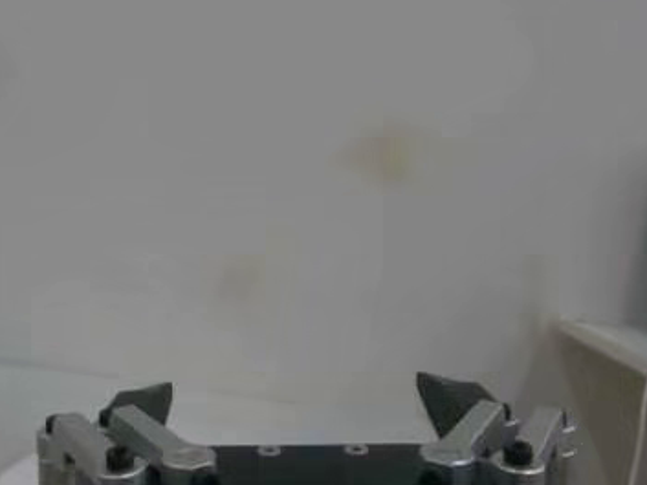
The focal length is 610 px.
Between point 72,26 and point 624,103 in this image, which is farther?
point 624,103

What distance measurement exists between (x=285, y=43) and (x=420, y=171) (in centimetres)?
22.2

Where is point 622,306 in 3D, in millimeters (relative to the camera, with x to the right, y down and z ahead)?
(374, 81, 792)

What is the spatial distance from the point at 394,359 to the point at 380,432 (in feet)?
0.33

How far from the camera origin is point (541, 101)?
75.7cm

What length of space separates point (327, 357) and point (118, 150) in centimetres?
35.6

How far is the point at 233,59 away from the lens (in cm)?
70.6

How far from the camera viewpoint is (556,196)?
0.77m

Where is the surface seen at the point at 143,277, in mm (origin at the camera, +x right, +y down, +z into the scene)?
(-218, 42, 714)

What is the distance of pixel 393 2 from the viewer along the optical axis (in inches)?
28.47

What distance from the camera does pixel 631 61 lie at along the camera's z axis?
768 millimetres

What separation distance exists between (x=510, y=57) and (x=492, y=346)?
13.92 inches

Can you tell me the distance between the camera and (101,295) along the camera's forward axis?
27.95 inches

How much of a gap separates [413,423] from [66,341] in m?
0.43

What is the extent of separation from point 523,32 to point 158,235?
1.641 feet

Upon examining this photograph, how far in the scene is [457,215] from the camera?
29.69 inches

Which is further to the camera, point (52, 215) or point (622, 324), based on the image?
point (622, 324)

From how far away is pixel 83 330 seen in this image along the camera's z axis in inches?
28.00

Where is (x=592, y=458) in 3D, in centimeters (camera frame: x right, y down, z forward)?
(34.0, 27.5, 79.1)

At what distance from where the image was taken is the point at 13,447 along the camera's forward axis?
511mm
